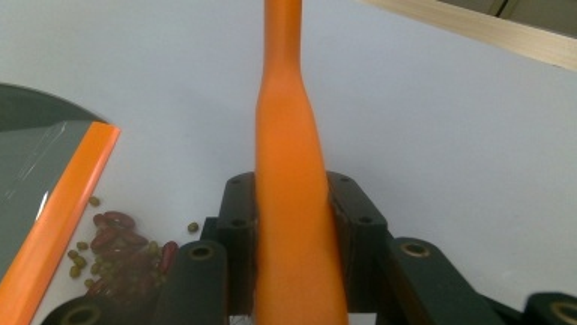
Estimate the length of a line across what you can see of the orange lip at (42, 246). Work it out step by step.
Actual span: about 1.7 cm
Edges: (26, 237), (61, 257)
Apparent span = sqrt((61 - 26)^2 + (257 - 237)^2) = 40 px
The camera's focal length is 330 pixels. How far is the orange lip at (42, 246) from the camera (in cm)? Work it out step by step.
Distance from the camera = focal length * actual span / apparent span = 330 * 1.7 / 40 = 14.0 cm
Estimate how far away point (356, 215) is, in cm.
8.0
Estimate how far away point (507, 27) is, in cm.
31.9
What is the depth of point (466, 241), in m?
0.159
